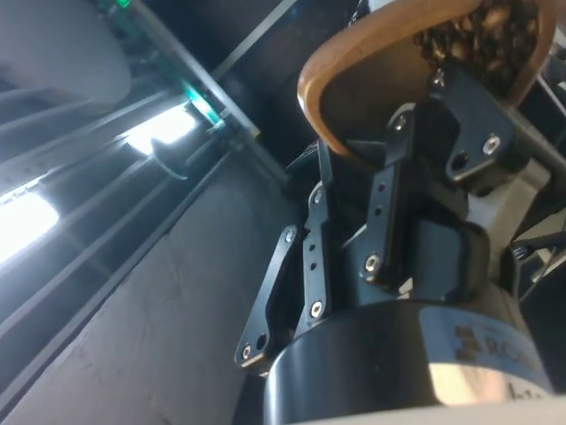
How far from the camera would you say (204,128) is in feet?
14.448

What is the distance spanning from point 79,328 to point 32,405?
0.420 m

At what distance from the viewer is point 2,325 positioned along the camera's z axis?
2.024m

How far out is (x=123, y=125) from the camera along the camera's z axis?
11.202 feet

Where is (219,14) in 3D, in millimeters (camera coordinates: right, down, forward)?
(-481, -1505, 4505)

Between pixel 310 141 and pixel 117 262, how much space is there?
2410mm

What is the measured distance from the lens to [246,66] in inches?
182.39

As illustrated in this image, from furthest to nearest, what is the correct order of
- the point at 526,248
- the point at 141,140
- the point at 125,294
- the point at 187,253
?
the point at 141,140 > the point at 187,253 > the point at 125,294 > the point at 526,248

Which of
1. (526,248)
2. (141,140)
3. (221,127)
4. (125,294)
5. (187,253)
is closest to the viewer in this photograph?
(526,248)

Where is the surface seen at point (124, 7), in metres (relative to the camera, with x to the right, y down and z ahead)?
(-1.139, -1.475, 4.260)

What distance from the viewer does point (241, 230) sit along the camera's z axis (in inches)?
150.65

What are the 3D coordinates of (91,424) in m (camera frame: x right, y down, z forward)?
(-0.644, 0.714, 1.981)

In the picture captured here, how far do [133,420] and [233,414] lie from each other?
1.905 feet

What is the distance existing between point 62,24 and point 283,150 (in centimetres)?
203.5

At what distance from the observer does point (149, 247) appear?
294.8 cm

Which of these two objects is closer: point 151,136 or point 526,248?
point 526,248

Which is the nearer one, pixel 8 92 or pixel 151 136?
pixel 8 92

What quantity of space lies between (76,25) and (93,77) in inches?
15.72

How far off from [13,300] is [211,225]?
5.087 feet

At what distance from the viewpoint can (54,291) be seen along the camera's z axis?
2.310 metres

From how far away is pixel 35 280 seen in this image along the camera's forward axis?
227.5 cm

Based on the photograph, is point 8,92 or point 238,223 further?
point 238,223

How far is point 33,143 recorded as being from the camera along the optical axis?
2770 millimetres
